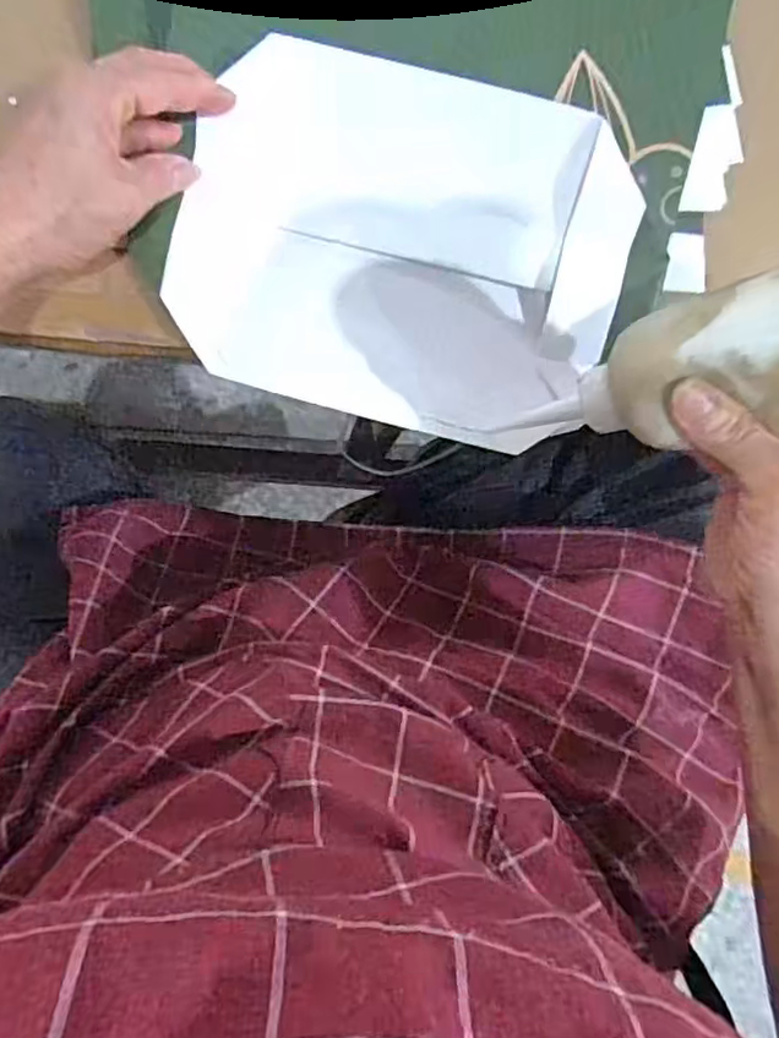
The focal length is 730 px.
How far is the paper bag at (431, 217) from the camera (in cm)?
35.3
